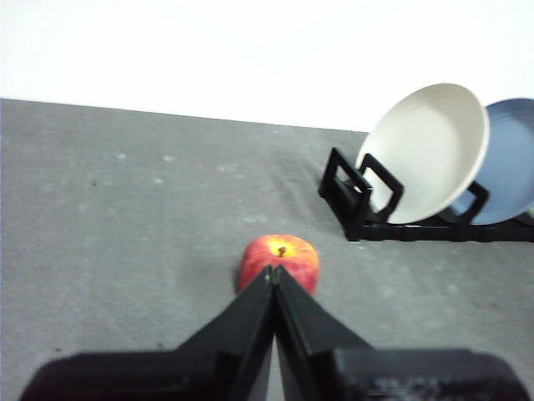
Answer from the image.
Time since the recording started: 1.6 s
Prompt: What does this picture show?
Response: A robot gripper is over a grey surface with a red apple near its tips and plates standing in a black rack to the right.

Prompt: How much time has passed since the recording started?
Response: 1.6 seconds have passed since the recording started.

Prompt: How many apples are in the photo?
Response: One apple

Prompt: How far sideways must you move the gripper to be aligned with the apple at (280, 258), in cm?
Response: Should be 0.6 centimetres to the right.

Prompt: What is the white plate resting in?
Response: A black rack

